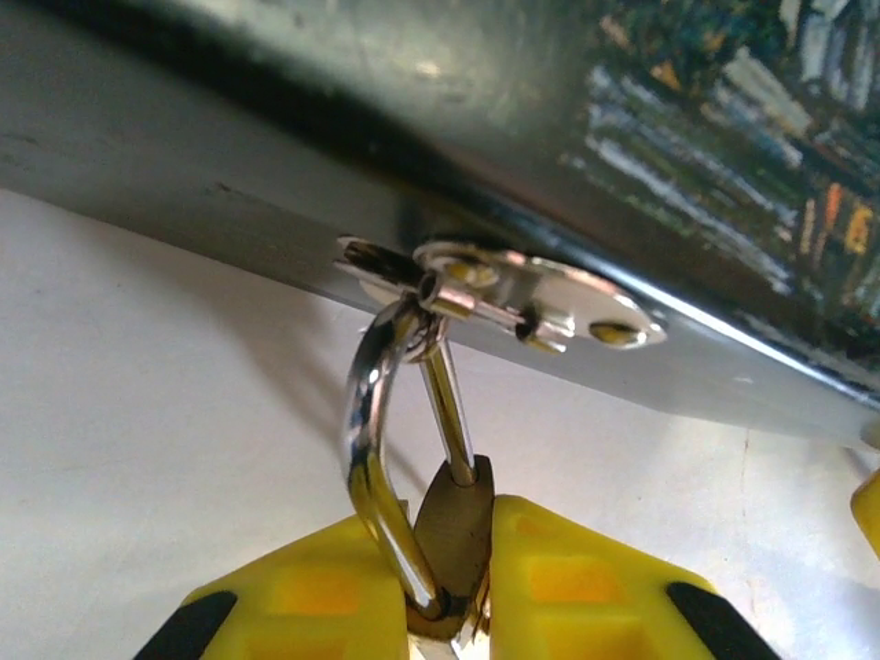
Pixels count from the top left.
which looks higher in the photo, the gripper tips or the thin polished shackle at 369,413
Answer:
The thin polished shackle at 369,413
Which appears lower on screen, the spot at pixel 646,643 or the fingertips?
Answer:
The spot at pixel 646,643
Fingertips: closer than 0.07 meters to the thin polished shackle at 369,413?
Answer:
Yes
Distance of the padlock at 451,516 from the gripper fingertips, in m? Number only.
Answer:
0.006
